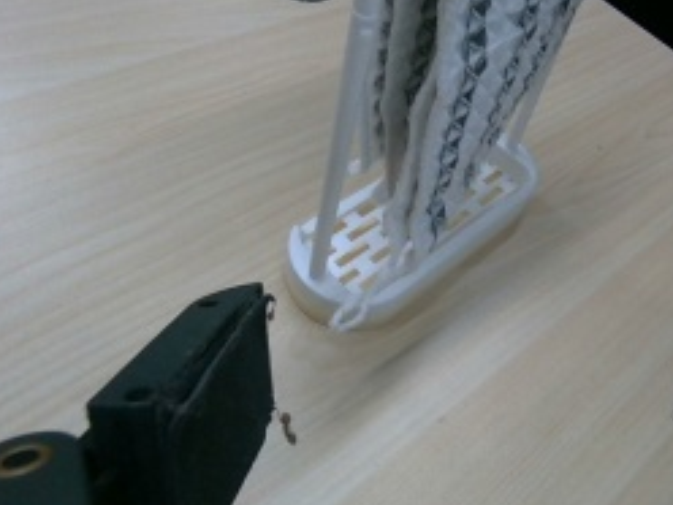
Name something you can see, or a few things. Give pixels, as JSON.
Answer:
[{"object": "small white rack", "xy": [454, 237]}]

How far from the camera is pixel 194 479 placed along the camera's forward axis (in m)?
0.07

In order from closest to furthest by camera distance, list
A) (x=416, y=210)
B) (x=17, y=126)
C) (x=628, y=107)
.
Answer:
(x=416, y=210) → (x=17, y=126) → (x=628, y=107)

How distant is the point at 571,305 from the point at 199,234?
0.669 ft

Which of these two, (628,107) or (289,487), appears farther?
(628,107)

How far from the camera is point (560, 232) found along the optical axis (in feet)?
1.14

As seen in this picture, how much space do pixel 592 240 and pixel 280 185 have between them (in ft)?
0.63

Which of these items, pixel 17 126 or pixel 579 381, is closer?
pixel 579 381

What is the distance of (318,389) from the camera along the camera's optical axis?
0.27m

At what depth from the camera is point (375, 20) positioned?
16.6cm

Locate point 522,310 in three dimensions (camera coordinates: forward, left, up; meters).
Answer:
(0.309, -0.101, -0.032)

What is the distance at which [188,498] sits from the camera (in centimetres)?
7.2

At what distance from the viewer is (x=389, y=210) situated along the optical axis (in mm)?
226

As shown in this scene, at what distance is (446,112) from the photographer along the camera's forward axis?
19.0cm

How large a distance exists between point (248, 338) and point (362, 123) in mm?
140

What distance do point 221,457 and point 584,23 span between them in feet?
1.73

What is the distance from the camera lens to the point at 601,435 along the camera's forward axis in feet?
0.88

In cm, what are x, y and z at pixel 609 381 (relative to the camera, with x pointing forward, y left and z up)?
(28.8, -14.2, -6.7)
